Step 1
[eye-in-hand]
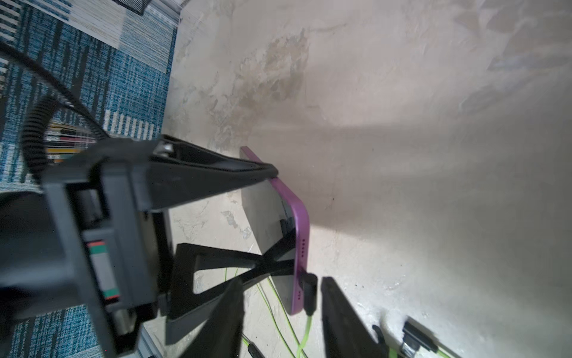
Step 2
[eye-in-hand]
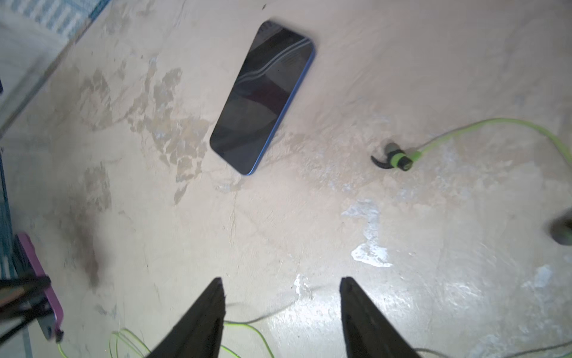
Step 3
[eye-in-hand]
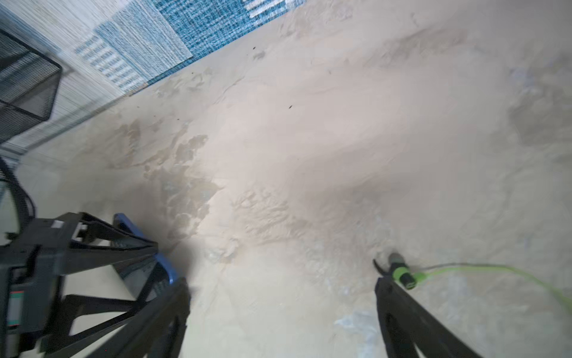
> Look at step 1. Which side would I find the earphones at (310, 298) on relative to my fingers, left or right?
right
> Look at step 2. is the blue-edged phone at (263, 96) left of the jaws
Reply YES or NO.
YES
